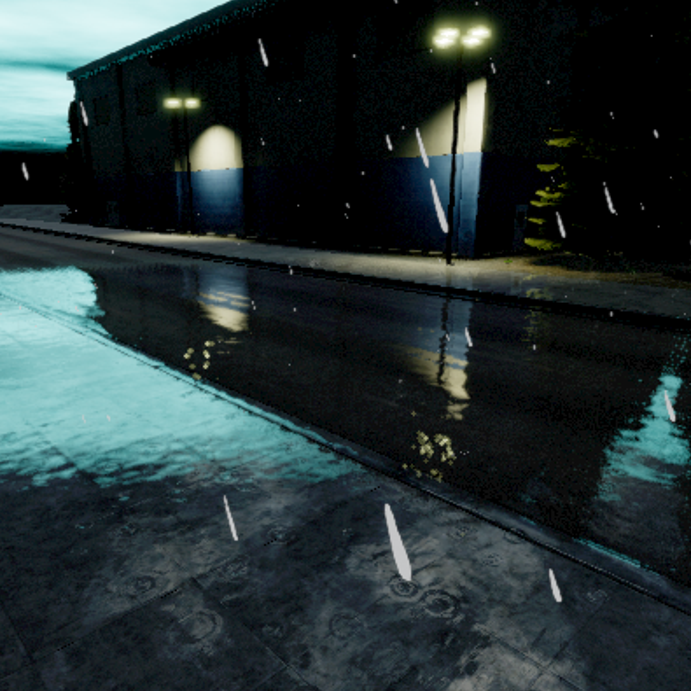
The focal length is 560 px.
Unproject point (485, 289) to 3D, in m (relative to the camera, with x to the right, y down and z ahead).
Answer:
(4.66, -1.87, 19.02)

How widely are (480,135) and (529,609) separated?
26.6 m

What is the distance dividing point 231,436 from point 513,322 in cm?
1016

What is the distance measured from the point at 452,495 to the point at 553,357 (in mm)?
7084

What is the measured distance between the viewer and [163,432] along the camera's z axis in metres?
7.38

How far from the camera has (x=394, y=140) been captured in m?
31.7

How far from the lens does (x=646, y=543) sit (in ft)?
18.4

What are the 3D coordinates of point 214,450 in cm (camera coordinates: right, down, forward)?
(-164, 131, 689)

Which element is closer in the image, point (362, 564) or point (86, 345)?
point (362, 564)

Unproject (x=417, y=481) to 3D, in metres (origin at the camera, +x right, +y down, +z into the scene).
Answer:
(0.77, 1.50, 6.14)

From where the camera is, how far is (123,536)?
5.11m

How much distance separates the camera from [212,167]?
44.9 metres

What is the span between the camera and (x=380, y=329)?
14412mm

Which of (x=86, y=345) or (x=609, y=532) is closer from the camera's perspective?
(x=609, y=532)

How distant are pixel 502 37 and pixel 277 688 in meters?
31.0

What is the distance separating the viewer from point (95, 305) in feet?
57.2

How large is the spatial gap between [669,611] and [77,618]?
4465mm

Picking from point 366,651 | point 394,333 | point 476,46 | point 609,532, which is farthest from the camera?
point 476,46

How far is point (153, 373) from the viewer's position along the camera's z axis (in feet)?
32.4

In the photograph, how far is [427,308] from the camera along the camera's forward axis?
56.2 ft

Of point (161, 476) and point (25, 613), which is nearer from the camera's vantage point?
point (25, 613)

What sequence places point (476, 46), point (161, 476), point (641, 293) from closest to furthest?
point (161, 476)
point (641, 293)
point (476, 46)

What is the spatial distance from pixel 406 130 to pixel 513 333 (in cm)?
2045
